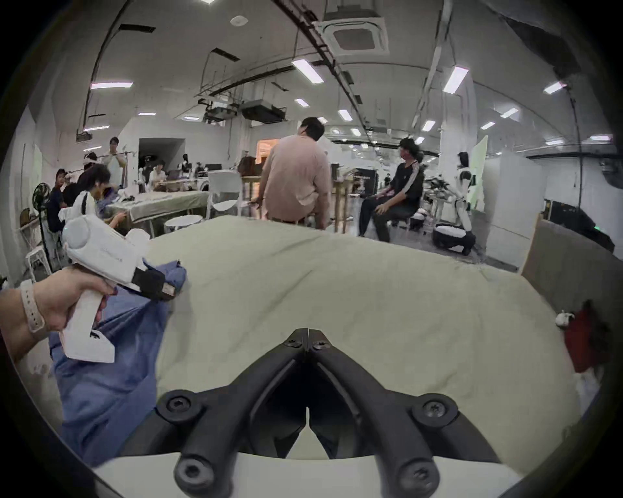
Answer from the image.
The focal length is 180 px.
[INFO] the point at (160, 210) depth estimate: 1.36 m
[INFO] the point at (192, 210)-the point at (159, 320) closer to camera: The point at (159, 320)
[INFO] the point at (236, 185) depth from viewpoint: 1.47 m
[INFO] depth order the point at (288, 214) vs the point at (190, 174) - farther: The point at (190, 174)
